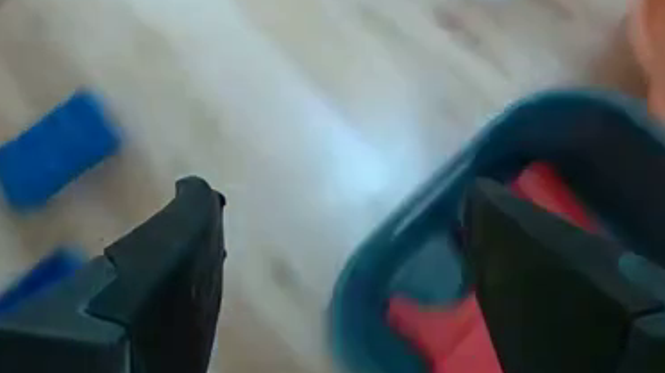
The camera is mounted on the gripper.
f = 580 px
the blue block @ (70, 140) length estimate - 0.065 metres
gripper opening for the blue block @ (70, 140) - 0.035 metres
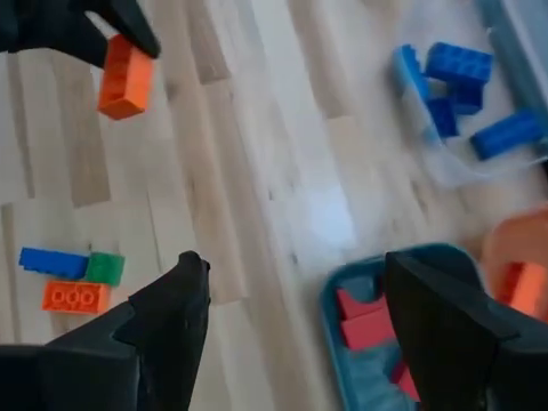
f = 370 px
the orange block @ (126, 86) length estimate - 0.053 metres
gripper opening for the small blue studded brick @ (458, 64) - 0.039 metres
